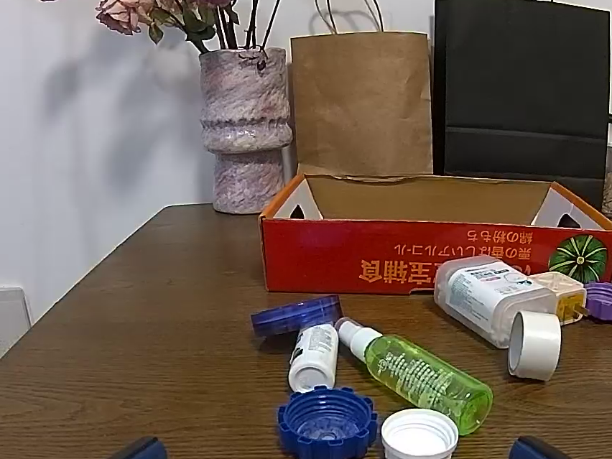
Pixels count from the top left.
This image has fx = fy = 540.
Suppose I mirror this picture across its vertical axis. Would the green bottle at (407, 368) then appear on the right or left?
left
If the image were mirrored left-to-right, which side would the green bottle at (407, 368) be on relative to the white cap at (535, 336), left or right?
right
